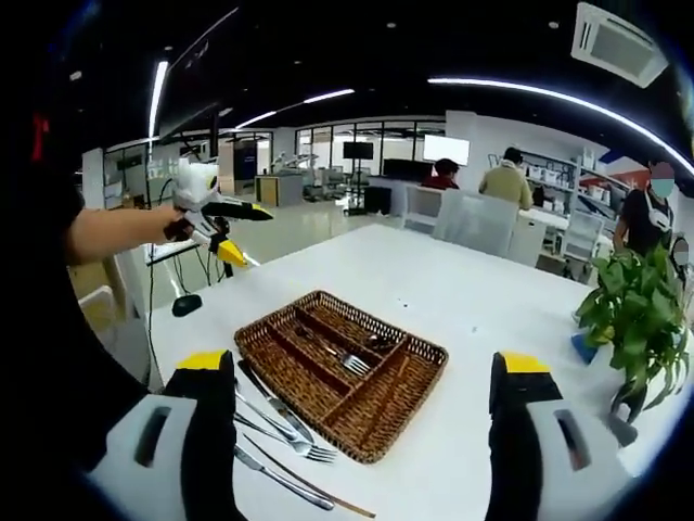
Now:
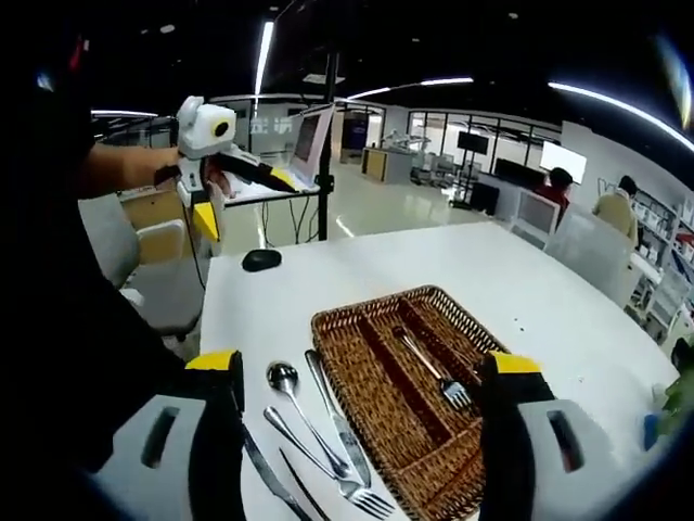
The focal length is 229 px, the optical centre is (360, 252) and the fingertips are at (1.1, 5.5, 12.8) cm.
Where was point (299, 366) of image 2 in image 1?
[236, 373]
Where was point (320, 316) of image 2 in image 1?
[239, 333]
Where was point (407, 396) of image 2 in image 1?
[316, 373]
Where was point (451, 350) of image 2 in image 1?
[342, 334]
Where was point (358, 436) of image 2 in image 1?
[291, 409]
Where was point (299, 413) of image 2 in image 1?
[248, 405]
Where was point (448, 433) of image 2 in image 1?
[349, 387]
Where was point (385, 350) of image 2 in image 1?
[292, 346]
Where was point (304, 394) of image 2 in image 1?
[246, 391]
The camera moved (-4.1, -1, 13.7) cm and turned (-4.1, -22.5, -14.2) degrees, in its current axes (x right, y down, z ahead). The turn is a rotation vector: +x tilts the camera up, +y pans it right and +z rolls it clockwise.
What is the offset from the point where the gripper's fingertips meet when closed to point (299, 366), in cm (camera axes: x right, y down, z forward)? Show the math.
In image 1: (236, 373)
Lens distortion: too large to triangulate
Estimated depth ~ 30.3 cm
Right of the camera ~ -9.0 cm
Down from the camera ~ 17.0 cm
From the fingertips = (right, down, depth) - fingertips = (-9.0, 17.0, 30.3) - (1.1, 5.5, 12.8) = (-10.1, 11.5, 17.5) cm
Between the fingers? no
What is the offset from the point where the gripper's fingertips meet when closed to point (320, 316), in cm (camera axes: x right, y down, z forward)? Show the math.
In image 1: (239, 333)
Lens distortion: too large to triangulate
Estimated depth ~ 33.5 cm
Right of the camera ~ -6.1 cm
Down from the camera ~ 9.7 cm
From the fingertips = (right, down, depth) - fingertips = (-6.1, 9.7, 33.5) - (1.1, 5.5, 12.8) = (-7.2, 4.2, 20.7) cm
Between the fingers? no
